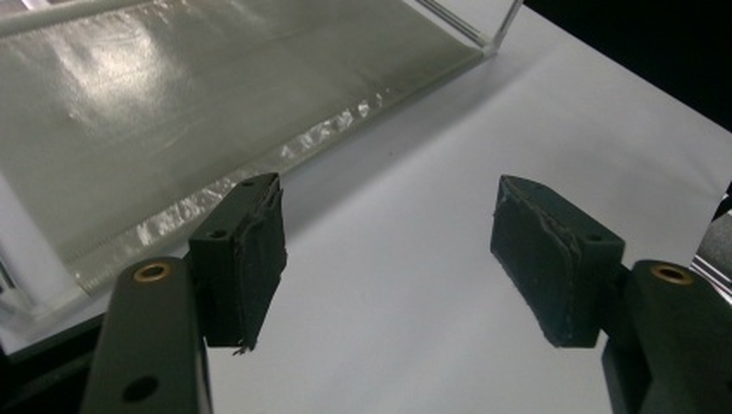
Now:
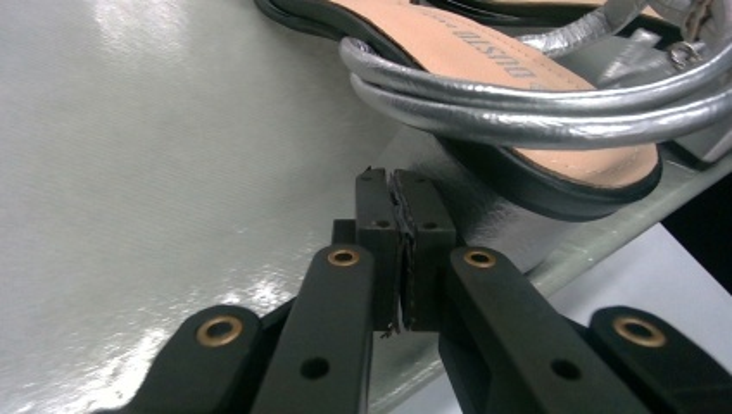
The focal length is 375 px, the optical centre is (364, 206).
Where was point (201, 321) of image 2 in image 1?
on the gripper
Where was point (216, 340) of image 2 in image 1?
on the gripper
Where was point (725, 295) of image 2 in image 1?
[629, 74]
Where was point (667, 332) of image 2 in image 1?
on the gripper
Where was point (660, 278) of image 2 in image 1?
[567, 69]
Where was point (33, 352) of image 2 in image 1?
out of view
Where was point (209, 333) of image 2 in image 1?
on the gripper
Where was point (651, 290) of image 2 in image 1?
[560, 78]
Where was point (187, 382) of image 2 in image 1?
on the gripper
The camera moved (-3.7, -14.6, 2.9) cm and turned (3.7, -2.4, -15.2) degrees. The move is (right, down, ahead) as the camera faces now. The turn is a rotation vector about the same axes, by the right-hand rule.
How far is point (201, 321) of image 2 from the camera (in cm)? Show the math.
In image 1: it moves with the camera, so can't triangulate
Depth by eye ≈ 6.8 cm
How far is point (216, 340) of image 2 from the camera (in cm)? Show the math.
In image 1: it moves with the camera, so can't triangulate
Depth by eye ≈ 6.4 cm
